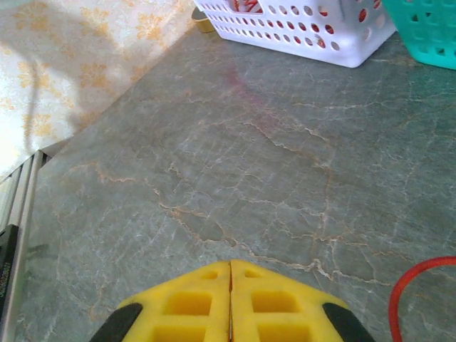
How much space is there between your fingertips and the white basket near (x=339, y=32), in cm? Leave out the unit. 18.7
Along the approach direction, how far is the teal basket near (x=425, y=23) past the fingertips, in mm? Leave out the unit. 104
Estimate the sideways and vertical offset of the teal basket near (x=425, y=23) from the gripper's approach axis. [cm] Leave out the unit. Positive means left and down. -10.7, -7.8
